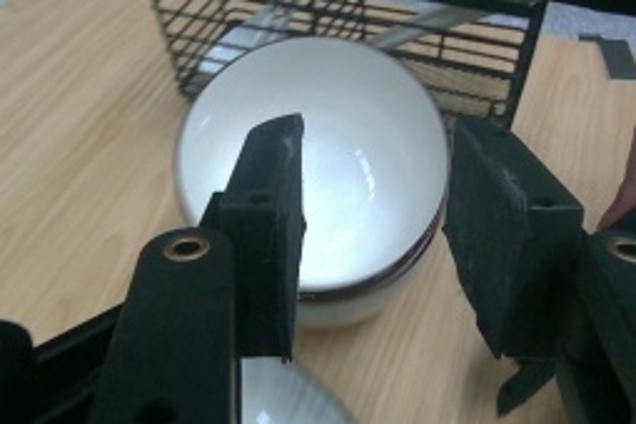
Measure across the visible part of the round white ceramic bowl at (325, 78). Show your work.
Real span ~ 11.8 cm
Edge pixels: (220, 72), (421, 259)
Span in the image = sqrt((421 - 220)**2 + (259 - 72)**2) = 275 px
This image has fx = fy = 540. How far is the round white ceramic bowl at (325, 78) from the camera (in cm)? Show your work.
Depth = focal length * real span / span in the image = 540 * 11.8 / 275 = 23.2 cm
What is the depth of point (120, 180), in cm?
33.8
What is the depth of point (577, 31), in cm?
143.7
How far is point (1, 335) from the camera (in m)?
0.06
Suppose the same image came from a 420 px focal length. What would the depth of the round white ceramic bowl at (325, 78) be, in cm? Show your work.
Depth = focal length * real span / span in the image = 420 * 11.8 / 275 = 18.0 cm
